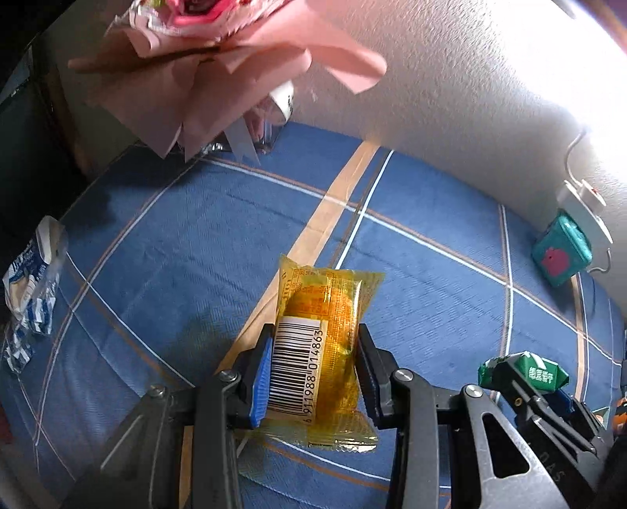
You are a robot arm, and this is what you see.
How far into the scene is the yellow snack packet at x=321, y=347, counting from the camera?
About 100 mm.
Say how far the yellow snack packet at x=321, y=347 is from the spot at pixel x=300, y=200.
About 187 mm.
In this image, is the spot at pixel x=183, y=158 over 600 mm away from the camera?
No.
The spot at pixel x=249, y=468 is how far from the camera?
About 119 mm.
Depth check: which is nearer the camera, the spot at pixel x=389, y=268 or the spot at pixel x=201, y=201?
The spot at pixel x=389, y=268.
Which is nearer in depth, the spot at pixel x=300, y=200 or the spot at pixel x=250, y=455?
The spot at pixel x=250, y=455.
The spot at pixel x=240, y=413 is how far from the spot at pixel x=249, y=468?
About 123 mm.
